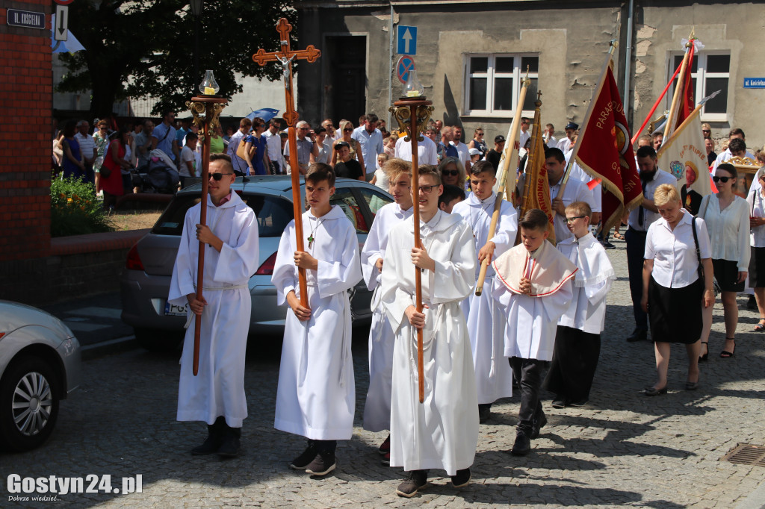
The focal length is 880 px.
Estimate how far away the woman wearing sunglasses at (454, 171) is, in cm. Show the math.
Edges: (442, 159), (464, 190)
Physical span: about 33.0 cm
Span in the image = sqrt((464 - 442)^2 + (190 - 159)^2) = 38 px
Depth = focal length * physical span / span in the image = 880 * 33.0 / 38 = 764.2 cm
